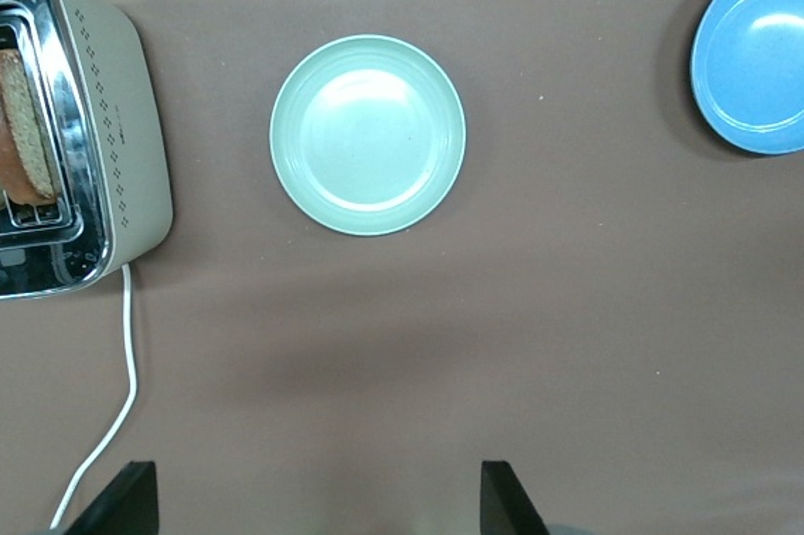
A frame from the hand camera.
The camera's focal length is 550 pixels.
Q: In physical terms, which is narrower: the slice or the mint-green plate @ (368,116)?
A: the slice
Q: Taking the slice as the fixed target, in which direction, right or left, must the mint-green plate @ (368,116) travel within the frame?
A: left
